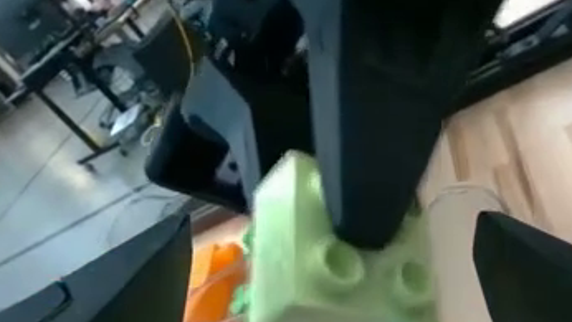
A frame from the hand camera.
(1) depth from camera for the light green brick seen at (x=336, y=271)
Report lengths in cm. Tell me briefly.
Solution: About 9.1 centimetres.
